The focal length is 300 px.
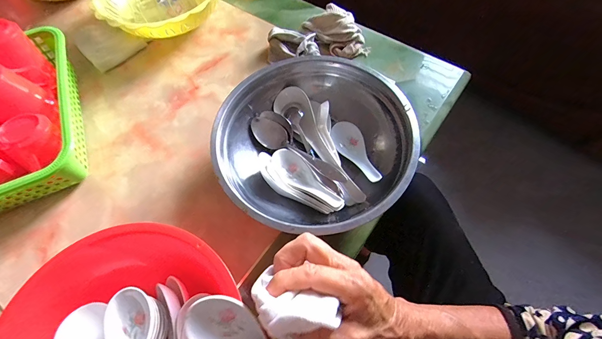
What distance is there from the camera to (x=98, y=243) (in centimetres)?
32.2

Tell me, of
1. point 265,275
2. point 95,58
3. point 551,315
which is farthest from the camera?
point 95,58

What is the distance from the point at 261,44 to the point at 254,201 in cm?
31.9

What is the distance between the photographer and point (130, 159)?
0.46 metres

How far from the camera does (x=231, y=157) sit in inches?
15.97

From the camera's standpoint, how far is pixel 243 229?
0.41m

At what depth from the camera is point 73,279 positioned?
0.32 metres

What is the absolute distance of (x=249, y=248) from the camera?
0.39m

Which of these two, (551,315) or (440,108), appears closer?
(551,315)

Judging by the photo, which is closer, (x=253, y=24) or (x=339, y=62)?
(x=339, y=62)

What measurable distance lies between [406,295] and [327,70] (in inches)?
15.61

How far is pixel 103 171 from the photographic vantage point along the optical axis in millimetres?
456

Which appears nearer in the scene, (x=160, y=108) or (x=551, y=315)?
(x=551, y=315)

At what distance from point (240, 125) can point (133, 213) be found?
0.635ft

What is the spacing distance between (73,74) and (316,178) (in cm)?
46.1

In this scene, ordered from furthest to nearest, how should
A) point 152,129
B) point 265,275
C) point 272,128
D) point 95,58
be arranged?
point 95,58 > point 152,129 > point 272,128 > point 265,275

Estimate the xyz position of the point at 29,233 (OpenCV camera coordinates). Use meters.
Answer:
(-0.382, 0.090, 0.421)

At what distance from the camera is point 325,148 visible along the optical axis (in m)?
0.41

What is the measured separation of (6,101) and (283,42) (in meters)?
0.41

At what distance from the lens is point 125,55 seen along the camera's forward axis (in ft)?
1.83

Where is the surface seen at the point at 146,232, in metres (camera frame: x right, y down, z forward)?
(-0.171, 0.069, 0.331)

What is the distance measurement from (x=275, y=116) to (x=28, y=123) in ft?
1.08

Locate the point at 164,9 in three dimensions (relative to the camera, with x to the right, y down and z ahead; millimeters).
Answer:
(-262, -307, 574)
